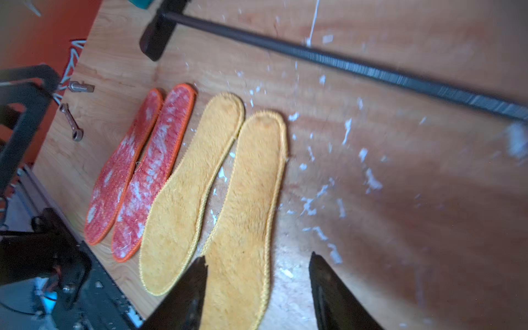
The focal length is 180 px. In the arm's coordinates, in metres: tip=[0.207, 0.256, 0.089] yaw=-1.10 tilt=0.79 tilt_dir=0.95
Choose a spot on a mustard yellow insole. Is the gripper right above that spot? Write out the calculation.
Mustard yellow insole: pixel (173, 227)
Going straight down, the gripper lands at: (297, 240)
Gap right in the image ≈ -0.149 m
Gap up in the image ≈ 0.003 m
Image right, in the arm's axes = (cos(yaw), sin(yaw)) = (cos(-1.10), sin(-1.10)) = (0.454, -0.891)
Image up, in the arm's axes = (-sin(yaw), cos(yaw)) = (0.891, 0.454)
Move = gap right · image right + gap up · image up = -0.149 · (0.454, -0.891) + 0.003 · (0.891, 0.454) = (-0.065, 0.134) m
New position = tip + move = (0.207, 0.256) + (-0.065, 0.134) = (0.142, 0.390) m
Length of the move = √((-0.065)² + 0.134²) = 0.149 m
Lined up (within 0.02 m)? 0.149 ≥ 0.02, so no
